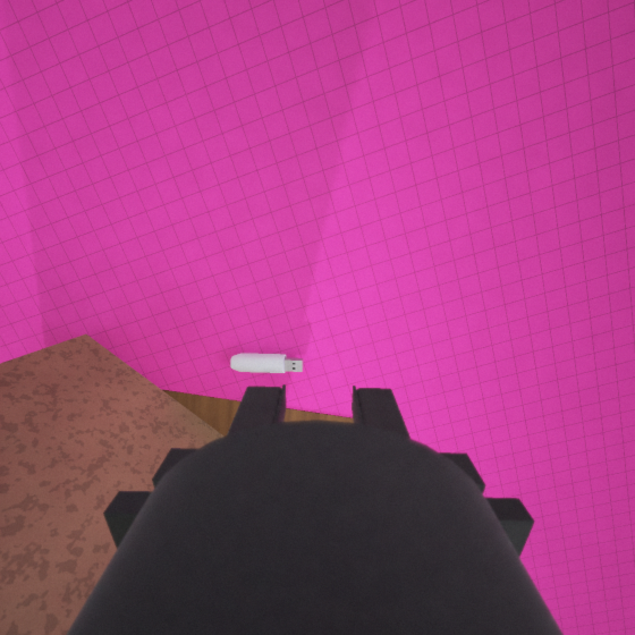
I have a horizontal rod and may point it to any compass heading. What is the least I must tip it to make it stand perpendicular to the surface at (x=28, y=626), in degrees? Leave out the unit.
0
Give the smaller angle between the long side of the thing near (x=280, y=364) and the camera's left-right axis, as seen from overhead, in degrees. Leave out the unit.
1
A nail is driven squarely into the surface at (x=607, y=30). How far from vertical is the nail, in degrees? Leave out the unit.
0
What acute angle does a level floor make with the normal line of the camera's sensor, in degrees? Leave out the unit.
77
